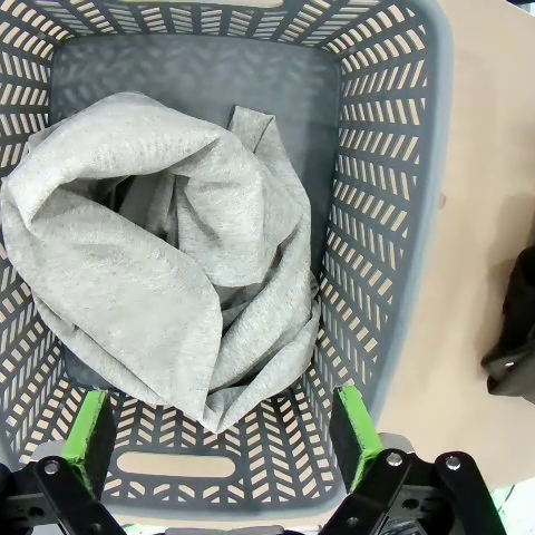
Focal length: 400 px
<question>The heathered light grey fabric garment @ (181,292) — how wide is it in reality? Use millimeters.</question>
<answer>184</answer>
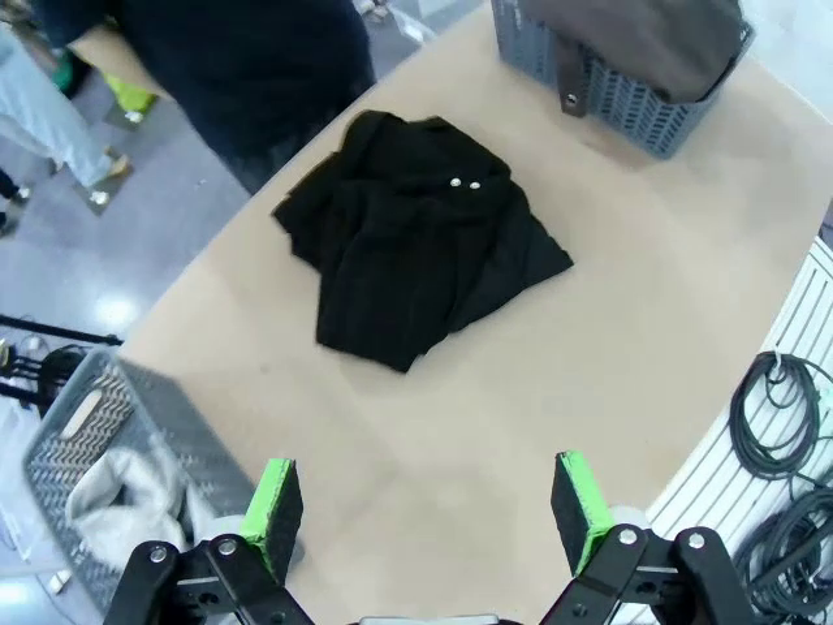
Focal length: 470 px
<question>The black garment @ (421,235) — how wide is it in reality? Use millimeters.</question>
<answer>226</answer>
